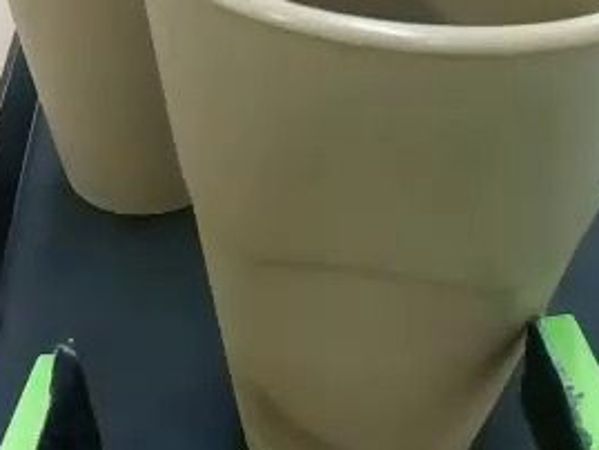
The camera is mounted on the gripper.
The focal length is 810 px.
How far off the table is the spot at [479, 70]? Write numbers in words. Sixteen centimetres.
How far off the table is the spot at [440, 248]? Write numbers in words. Twelve centimetres.
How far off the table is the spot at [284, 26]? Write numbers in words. Sixteen centimetres.
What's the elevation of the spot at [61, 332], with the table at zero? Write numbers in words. Zero centimetres.
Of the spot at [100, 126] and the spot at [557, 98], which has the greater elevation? The spot at [557, 98].
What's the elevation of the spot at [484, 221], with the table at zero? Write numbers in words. Thirteen centimetres.
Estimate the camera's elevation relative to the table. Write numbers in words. Twenty-one centimetres.
